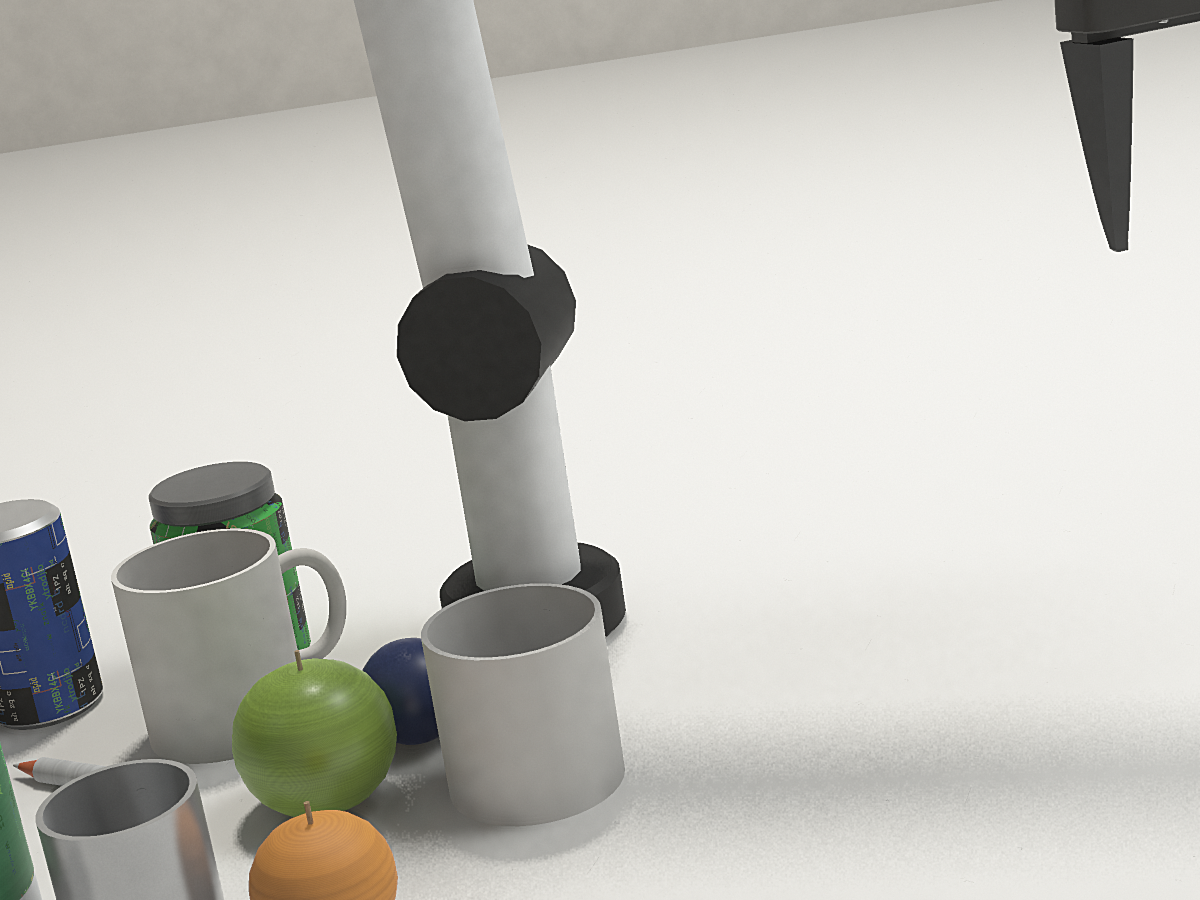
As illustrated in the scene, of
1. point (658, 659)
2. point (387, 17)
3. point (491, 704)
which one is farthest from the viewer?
point (658, 659)

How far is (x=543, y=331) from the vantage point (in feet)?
3.293

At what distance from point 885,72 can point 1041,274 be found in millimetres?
1534

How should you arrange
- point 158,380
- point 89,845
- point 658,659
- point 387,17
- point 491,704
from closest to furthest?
point 89,845
point 491,704
point 387,17
point 658,659
point 158,380

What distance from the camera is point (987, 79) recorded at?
2.943m

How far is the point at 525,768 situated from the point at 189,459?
2.462 feet

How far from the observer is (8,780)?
802 millimetres

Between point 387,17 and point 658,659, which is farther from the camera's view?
point 658,659

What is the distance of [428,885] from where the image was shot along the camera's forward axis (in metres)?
0.840

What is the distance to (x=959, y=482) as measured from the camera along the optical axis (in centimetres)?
123.7

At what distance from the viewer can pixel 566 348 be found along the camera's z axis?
5.615 feet

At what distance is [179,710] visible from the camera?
0.982 metres

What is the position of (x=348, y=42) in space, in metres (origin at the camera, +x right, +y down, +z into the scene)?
(-0.534, -0.865, 3.869)

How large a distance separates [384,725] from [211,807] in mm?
113

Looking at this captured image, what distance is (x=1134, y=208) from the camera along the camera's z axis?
6.357 ft

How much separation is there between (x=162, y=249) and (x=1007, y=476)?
1568mm

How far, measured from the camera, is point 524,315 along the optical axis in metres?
0.991

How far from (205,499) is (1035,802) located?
493mm

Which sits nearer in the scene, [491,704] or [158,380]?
[491,704]

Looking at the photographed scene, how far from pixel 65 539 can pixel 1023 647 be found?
54.8cm

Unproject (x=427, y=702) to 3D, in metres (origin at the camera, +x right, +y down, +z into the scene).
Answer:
(-0.090, 0.131, 0.948)

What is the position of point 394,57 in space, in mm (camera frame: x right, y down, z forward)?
(-110, -209, 972)

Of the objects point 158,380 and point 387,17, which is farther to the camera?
point 158,380
